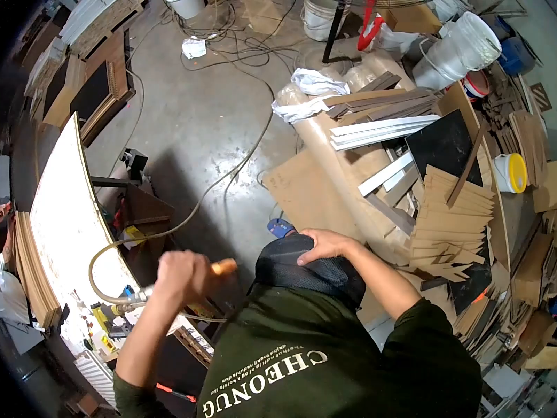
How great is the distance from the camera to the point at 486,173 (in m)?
0.72

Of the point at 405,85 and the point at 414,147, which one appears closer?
the point at 414,147

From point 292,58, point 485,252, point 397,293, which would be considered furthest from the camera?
point 292,58

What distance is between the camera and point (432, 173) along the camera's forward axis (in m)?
0.71

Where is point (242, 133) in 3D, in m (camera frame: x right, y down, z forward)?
(-0.232, -0.465, 1.257)

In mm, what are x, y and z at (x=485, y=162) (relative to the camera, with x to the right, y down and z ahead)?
(1063, -242, 704)

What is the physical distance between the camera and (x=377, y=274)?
1.126ft

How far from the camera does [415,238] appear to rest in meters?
0.81

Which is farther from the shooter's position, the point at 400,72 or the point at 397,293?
the point at 400,72

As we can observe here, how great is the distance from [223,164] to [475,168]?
4.606 ft

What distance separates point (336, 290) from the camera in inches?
15.95

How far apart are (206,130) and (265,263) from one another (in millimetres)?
1104

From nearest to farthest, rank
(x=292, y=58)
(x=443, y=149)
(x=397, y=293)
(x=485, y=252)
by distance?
(x=397, y=293), (x=443, y=149), (x=485, y=252), (x=292, y=58)

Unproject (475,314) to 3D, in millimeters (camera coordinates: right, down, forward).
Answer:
(1737, 992, 1133)

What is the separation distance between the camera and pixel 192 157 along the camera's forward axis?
126.6 cm

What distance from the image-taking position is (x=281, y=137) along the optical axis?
1.24 meters

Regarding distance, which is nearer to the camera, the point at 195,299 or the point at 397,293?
the point at 195,299

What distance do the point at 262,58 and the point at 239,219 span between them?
1098 mm

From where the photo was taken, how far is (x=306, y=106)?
36.39 inches

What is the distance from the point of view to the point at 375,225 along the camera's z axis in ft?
3.13

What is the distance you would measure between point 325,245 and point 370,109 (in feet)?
2.38

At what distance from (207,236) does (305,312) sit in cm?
106.3

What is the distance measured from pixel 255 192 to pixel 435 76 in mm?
1428
